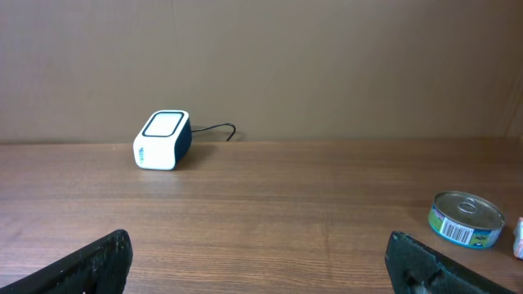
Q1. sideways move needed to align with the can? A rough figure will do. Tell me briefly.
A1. Should be 26 cm to the right.

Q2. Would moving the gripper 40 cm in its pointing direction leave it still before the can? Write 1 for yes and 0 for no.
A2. 0

